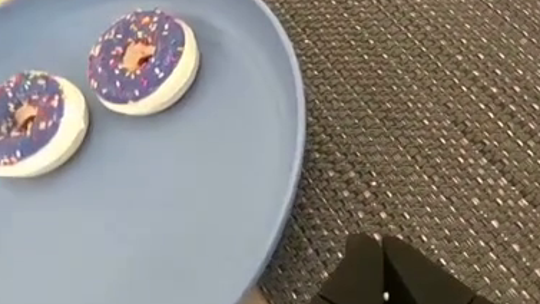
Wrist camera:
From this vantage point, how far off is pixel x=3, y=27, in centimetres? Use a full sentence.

The z-distance from the camera to pixel x=3, y=27 is 24.0 centimetres.

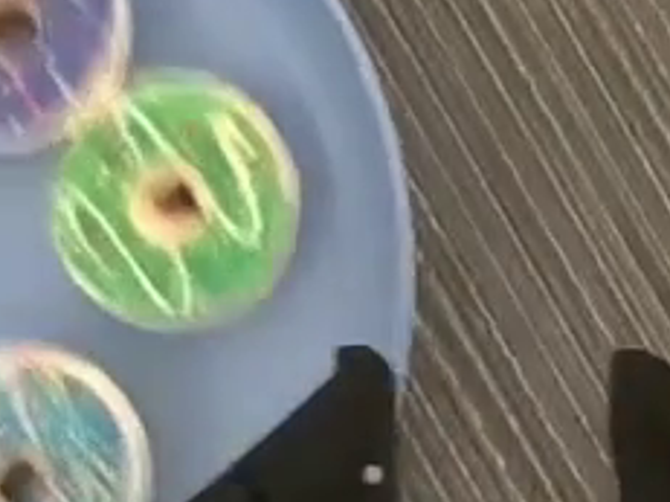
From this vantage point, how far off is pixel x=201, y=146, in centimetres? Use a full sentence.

The z-distance from the camera to pixel x=201, y=146 is 18.7 centimetres.

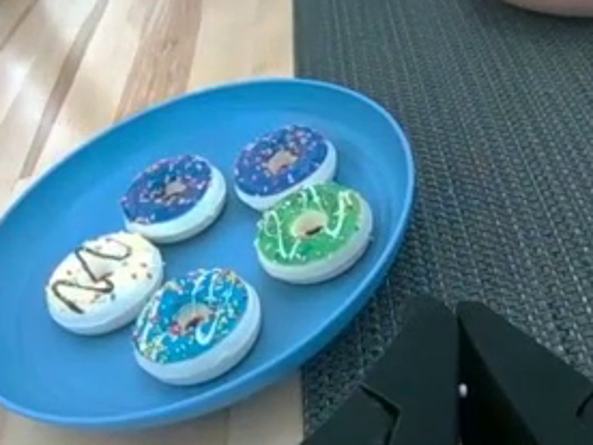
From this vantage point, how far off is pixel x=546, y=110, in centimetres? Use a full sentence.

The z-distance from the camera to pixel x=546, y=110 is 32.8 centimetres.

